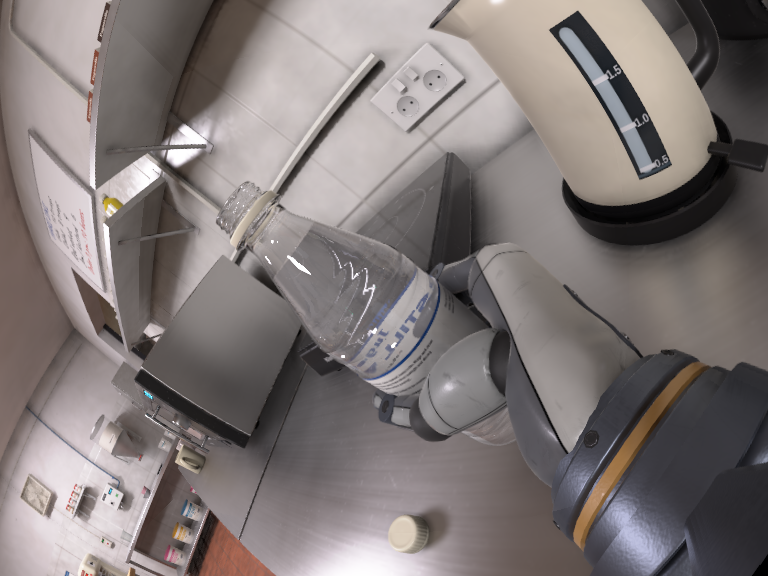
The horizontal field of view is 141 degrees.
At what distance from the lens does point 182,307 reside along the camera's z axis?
0.595 metres

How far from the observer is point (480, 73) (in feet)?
1.334

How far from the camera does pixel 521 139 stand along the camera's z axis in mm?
455

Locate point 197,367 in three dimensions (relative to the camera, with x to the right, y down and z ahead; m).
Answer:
(-0.395, 0.168, 0.565)

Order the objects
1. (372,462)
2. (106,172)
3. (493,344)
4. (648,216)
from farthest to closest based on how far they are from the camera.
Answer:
(106,172) → (372,462) → (648,216) → (493,344)

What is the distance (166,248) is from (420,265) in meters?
1.029

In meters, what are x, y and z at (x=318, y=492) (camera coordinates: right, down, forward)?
(-0.076, 0.237, 0.303)

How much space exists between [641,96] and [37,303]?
4044 mm

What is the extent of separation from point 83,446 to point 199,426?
14.017 feet

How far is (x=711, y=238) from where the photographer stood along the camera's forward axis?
12.4cm

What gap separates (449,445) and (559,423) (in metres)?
0.184

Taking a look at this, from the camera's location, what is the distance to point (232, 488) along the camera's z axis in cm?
51.3

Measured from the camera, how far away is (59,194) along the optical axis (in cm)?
84.0

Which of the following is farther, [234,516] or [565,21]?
[234,516]

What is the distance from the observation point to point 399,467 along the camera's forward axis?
243mm

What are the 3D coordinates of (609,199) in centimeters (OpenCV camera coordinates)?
(16.4, -6.5, 18.0)

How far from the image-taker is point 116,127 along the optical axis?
400mm

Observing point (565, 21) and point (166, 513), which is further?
point (166, 513)

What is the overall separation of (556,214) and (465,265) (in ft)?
0.664

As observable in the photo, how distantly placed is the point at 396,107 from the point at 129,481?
15.843ft

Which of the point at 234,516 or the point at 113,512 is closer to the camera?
the point at 234,516

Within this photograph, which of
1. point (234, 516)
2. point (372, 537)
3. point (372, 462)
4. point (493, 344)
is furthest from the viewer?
point (234, 516)

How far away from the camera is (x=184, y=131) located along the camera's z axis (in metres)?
0.578
